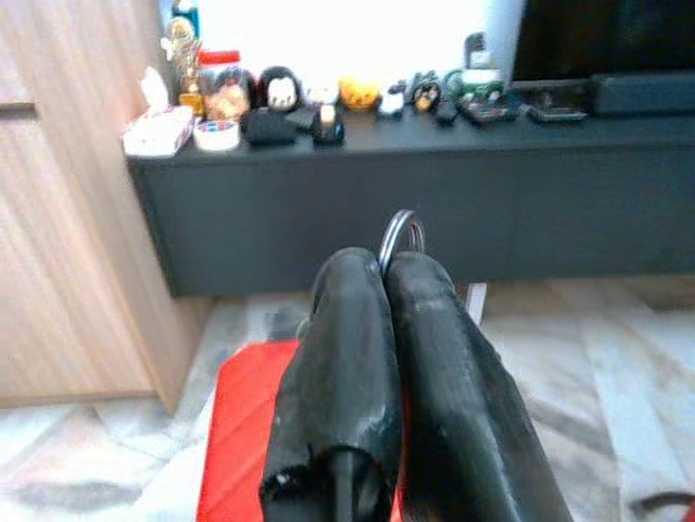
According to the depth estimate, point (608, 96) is 95.8 centimeters from the camera.
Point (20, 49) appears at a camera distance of 58.6 centimeters.
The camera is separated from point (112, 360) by 90.4 centimeters.
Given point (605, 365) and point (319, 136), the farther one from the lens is point (605, 365).
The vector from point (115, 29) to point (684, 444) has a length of 143.1 centimeters.
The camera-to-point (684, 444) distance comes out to 93.2 centimeters.
